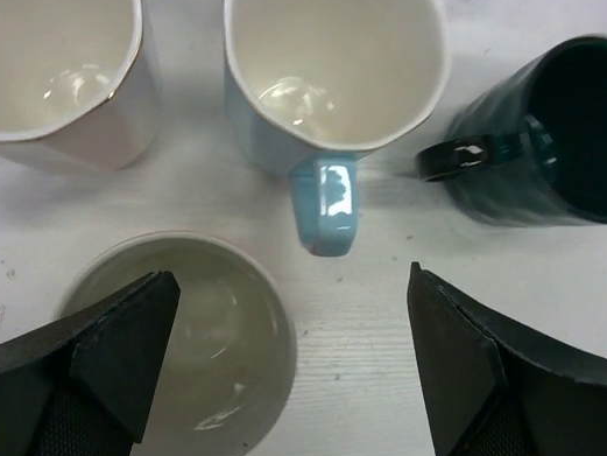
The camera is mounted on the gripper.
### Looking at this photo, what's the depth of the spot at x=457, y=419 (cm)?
10.7

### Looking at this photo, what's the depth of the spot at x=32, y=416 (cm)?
7.7

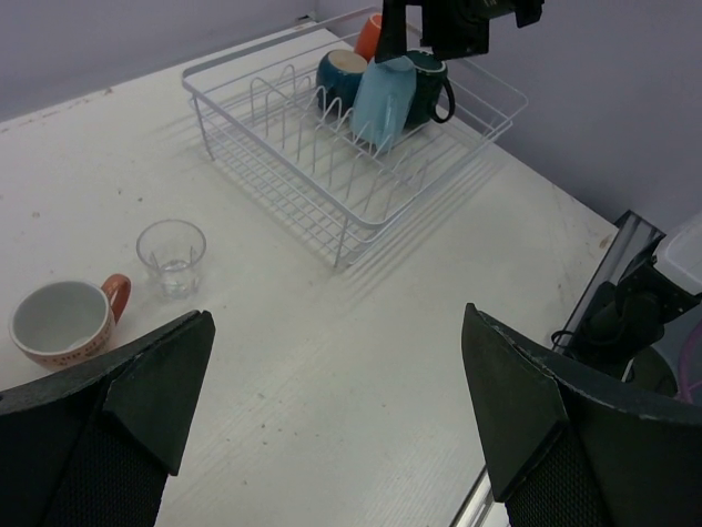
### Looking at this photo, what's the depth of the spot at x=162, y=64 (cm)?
71.3

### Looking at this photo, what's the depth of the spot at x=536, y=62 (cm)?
70.7

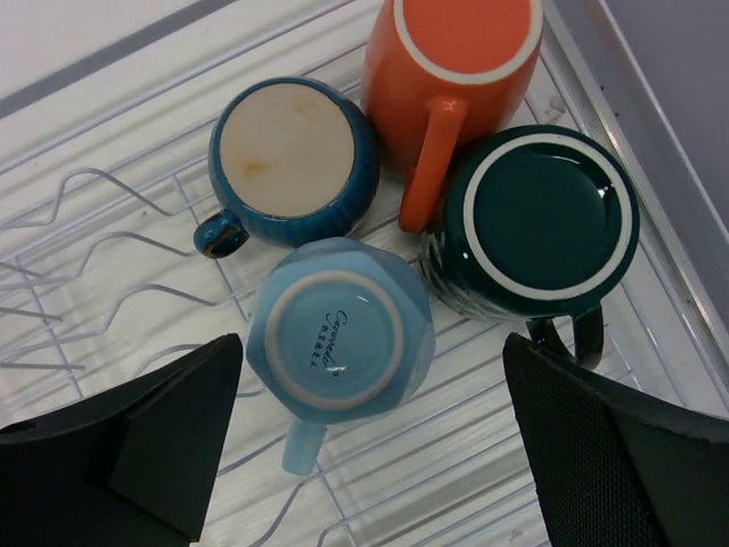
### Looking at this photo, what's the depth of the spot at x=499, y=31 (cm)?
16.9

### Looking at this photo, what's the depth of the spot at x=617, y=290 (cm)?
28.9

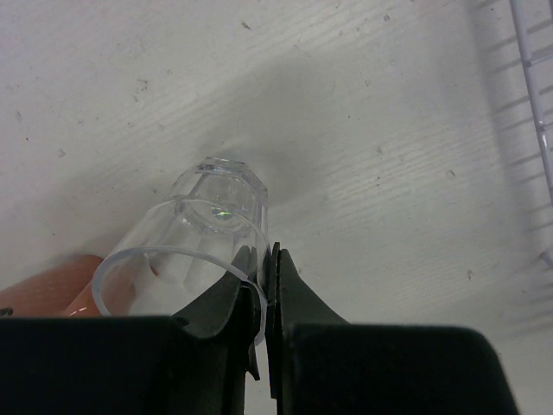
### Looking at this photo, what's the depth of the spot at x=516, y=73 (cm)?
15.9

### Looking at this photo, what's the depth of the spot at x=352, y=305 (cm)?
21.6

